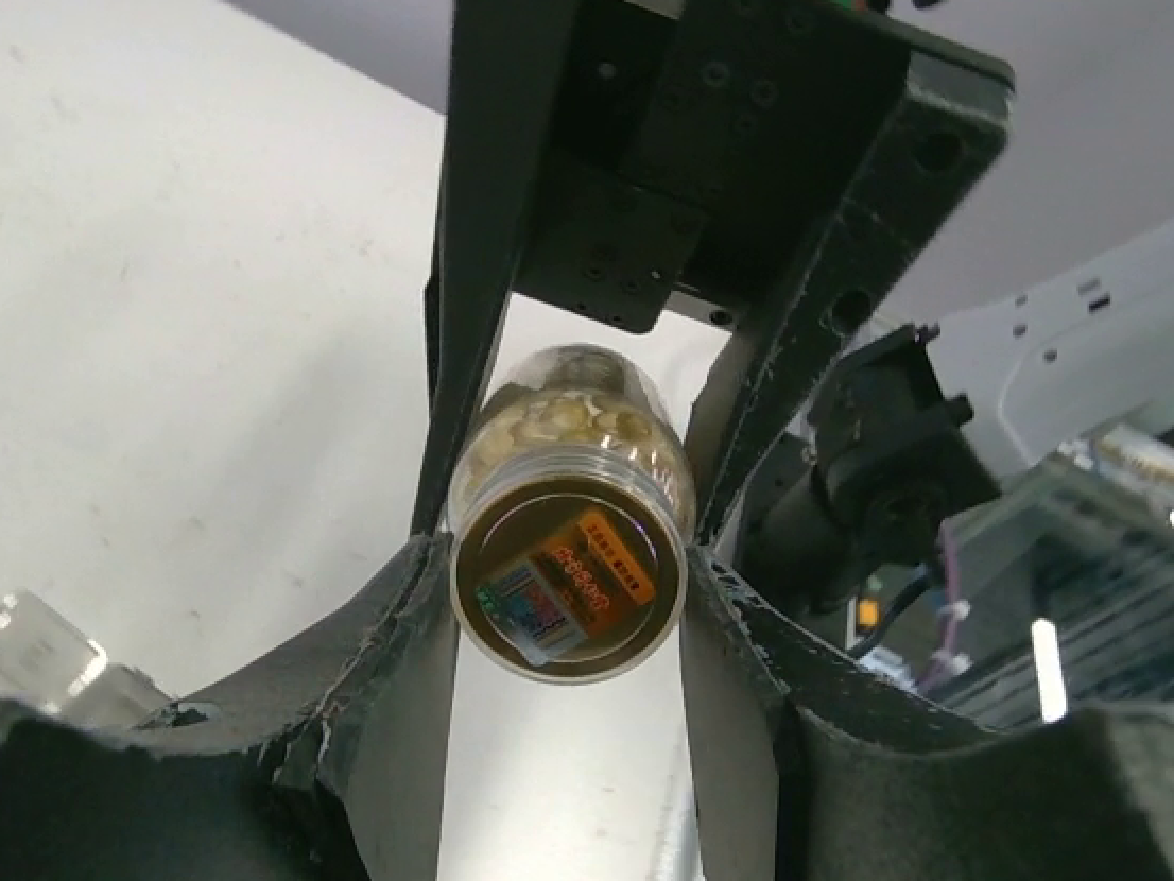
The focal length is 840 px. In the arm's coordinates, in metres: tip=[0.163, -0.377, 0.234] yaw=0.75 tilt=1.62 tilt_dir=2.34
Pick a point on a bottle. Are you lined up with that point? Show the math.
Bottle: pixel (574, 485)
Spot straight below the gripper: (572, 561)
Offset right in the image ≈ -0.008 m
Offset up in the image ≈ -0.001 m
Image right, in the arm's axes = (cos(yaw), sin(yaw)) = (cos(0.75), sin(0.75)) = (0.732, 0.682)
Image up, in the arm's axes = (-sin(yaw), cos(yaw)) = (-0.682, 0.732)
Move = offset right × image right + offset up × image up = -0.008 × (0.732, 0.682) + (-0.001) × (-0.682, 0.732) = (-0.005, -0.006) m
Target = tip + move = (0.163, -0.377) + (-0.005, -0.006) = (0.158, -0.383) m
Length of the move = √((-0.005)² + (-0.006)²) = 0.008 m
Lined up (within 0.02 m)? 0.008 < 0.02, so yes
